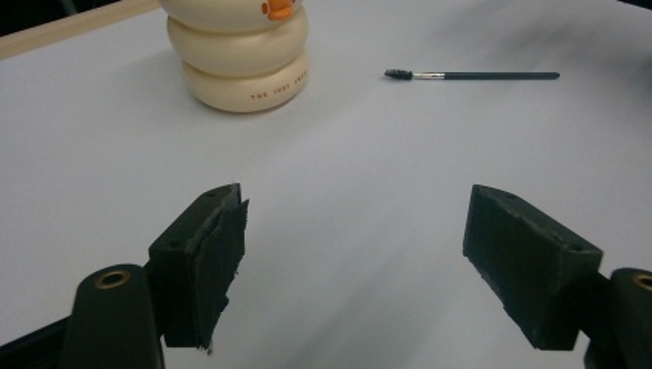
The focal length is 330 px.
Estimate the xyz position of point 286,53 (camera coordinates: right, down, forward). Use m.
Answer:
(-0.028, -0.094, 0.238)

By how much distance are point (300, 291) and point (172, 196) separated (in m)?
0.107

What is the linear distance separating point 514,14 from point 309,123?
31.7cm

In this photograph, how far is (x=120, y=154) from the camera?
0.784ft

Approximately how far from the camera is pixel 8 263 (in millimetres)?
187

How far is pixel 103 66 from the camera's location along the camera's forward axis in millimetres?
299

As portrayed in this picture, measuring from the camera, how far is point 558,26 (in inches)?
15.21

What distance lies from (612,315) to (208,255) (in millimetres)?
80

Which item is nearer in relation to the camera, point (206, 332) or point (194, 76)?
point (206, 332)

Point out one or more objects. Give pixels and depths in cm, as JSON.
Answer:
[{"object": "holder", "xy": [242, 69], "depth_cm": 23.0}]

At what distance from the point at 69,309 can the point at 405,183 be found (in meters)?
0.210

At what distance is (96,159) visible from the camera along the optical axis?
0.772 ft

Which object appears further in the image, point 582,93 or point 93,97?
point 582,93

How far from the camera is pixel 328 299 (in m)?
0.183

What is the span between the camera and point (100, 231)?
201 mm

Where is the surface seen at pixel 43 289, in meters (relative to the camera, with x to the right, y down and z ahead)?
(-0.153, 0.057, 0.179)

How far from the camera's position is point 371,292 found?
18.6 centimetres

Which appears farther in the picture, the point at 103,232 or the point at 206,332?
the point at 103,232
